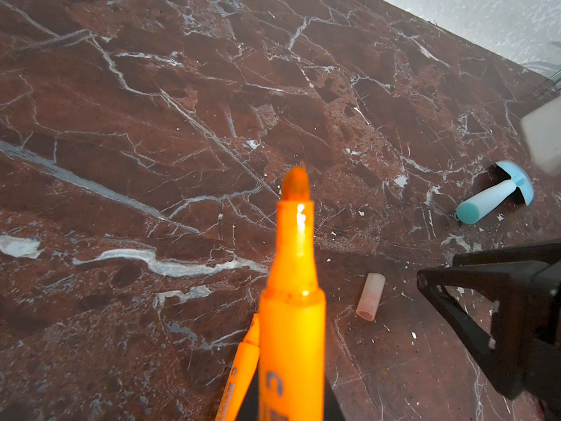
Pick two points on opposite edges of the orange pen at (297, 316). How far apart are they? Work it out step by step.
Real span: about 1.4 cm
Edge pixels: (259, 316), (325, 317)
Apparent span = sqrt((325 - 259)^2 + (317 - 316)^2) = 66 px
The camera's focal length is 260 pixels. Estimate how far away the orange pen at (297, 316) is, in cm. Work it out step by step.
Depth = focal length * real span / apparent span = 260 * 1.4 / 66 = 5.5 cm
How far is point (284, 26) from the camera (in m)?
0.34
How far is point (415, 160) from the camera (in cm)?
32.6
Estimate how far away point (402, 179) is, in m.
0.30
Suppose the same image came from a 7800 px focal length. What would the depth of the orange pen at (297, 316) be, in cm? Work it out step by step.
Depth = focal length * real span / apparent span = 7800 * 1.4 / 66 = 165.5 cm
